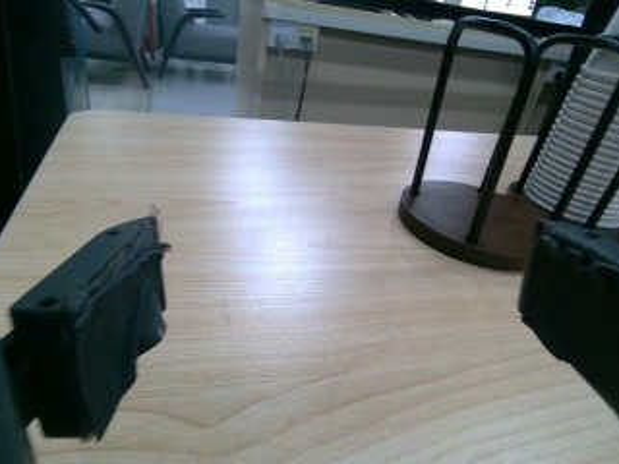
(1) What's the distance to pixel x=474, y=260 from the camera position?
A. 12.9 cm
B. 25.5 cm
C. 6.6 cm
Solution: B.
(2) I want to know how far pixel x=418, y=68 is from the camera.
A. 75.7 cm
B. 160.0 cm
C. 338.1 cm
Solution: B.
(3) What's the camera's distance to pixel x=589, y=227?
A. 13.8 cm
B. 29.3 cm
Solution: B.
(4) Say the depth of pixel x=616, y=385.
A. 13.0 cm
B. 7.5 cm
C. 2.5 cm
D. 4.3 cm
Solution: B.
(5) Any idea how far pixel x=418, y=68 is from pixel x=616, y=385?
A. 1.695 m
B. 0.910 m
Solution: A.
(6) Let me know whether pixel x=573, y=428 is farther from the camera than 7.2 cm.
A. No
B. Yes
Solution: B.
